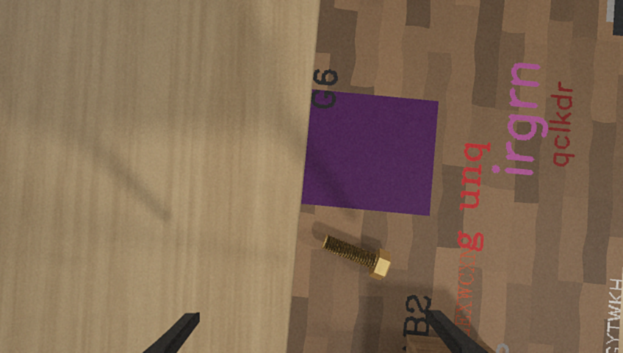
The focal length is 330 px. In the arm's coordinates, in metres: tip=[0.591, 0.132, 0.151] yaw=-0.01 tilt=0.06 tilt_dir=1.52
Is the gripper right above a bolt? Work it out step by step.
Bolt: at (363, 257)
Where the gripper would land: (312, 282)
Gap right in the picture ~ 0.030 m
Gap up in the picture ~ 0.018 m
Picture right, in the arm's axes = (cos(yaw), sin(yaw)) = (cos(-0.01), sin(-0.01)) = (1.000, -0.010)
Picture up, in the arm's axes = (-sin(yaw), cos(yaw)) = (0.010, 1.000)
Move = gap right * picture right + gap up * picture up = 0.030 * (1.000, -0.010) + 0.018 * (0.010, 1.000) = (0.030, 0.018) m
Goal = tip + move = (0.591, 0.132) + (0.030, 0.018) = (0.621, 0.150) m
Length of the move = sqrt(0.030**2 + 0.018**2) = 0.035 m
Lined up (within 0.02 m)? 0.035 >= 0.02, so no
